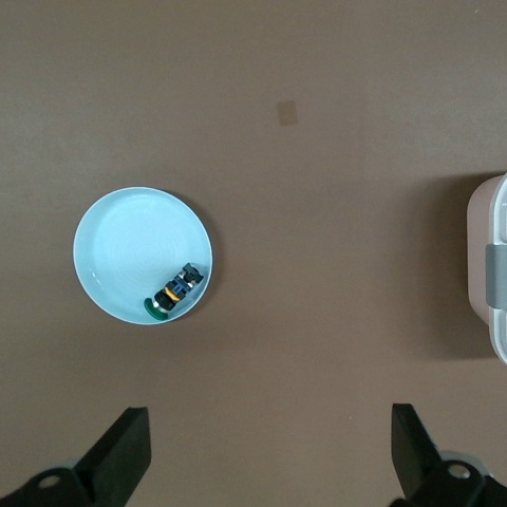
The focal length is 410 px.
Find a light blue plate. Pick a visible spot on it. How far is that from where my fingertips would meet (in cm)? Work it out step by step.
Where the fingertips would meet: at (273, 412), depth: about 16.4 cm
Light blue plate: at (137, 235), depth: about 55.4 cm
Ahead = object depth - fingertip depth = 55.4 - 16.4 = 39.0 cm
Right of the fingertips: about -20.8 cm
Down from the fingertips: about -9.4 cm
Straight-line distance = sqrt(ahead^2 + right^2 + down^2) = sqrt(39.0^2 + (-20.8)^2 + (-9.4)^2) = 45.2 cm
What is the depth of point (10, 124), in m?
0.533
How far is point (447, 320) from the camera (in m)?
0.568
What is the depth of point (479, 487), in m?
0.098
